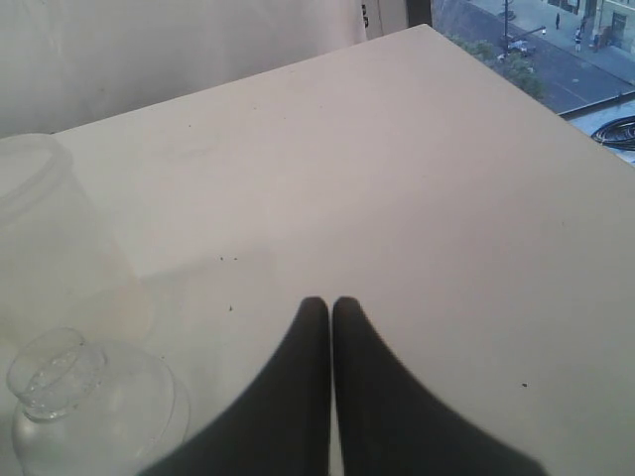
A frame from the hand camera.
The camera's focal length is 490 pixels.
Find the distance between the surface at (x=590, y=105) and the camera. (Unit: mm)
The surface at (x=590, y=105) sits about 1596 millimeters away.

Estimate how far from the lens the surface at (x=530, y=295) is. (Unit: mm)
Close to 327 millimeters.

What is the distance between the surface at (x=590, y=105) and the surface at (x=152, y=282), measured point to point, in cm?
I get 162.1 centimeters.

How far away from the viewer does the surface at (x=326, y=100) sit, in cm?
64.5 centimeters or so.

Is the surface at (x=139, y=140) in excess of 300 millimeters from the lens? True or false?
true

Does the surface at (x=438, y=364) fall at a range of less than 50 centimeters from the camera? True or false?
true

